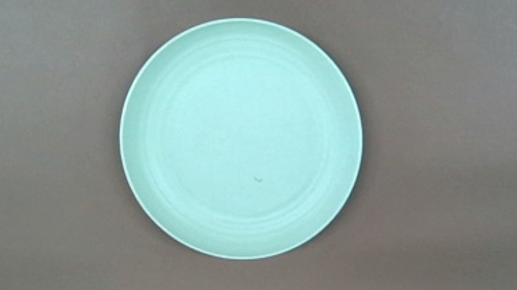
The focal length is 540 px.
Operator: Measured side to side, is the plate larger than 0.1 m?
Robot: yep
